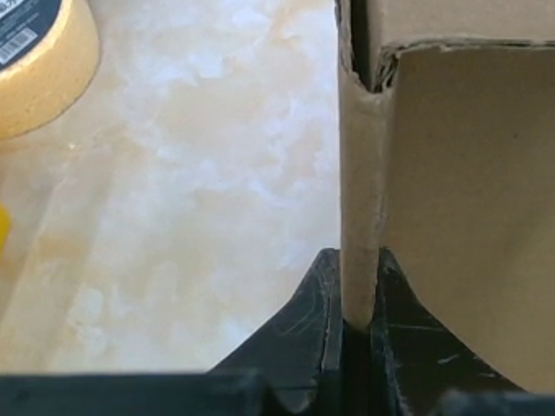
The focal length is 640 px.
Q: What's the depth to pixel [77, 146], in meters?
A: ~0.312 meters
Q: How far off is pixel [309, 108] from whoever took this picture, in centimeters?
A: ~30.9 centimeters
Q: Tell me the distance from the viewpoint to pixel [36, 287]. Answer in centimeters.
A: ~28.3 centimeters
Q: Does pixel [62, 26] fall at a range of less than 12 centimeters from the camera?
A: no
